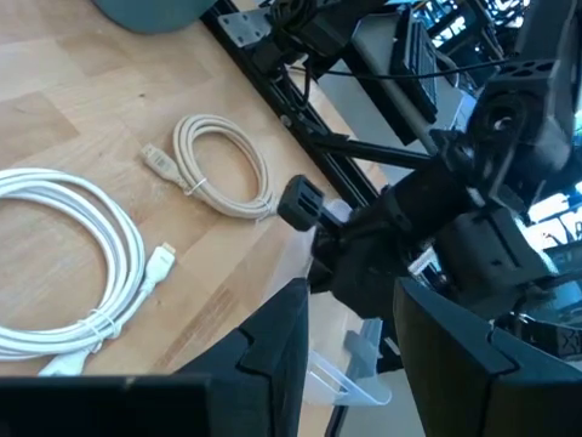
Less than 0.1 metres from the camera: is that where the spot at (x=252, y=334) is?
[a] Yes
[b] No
[a]
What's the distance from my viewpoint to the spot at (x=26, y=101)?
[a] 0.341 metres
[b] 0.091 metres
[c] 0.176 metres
[a]
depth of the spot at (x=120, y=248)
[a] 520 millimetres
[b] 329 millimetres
[b]
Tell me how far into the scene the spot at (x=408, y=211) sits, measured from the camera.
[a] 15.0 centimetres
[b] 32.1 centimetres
[b]
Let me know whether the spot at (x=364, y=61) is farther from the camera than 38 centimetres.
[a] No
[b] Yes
[b]
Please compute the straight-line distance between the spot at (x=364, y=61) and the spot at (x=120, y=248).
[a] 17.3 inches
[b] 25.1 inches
[b]
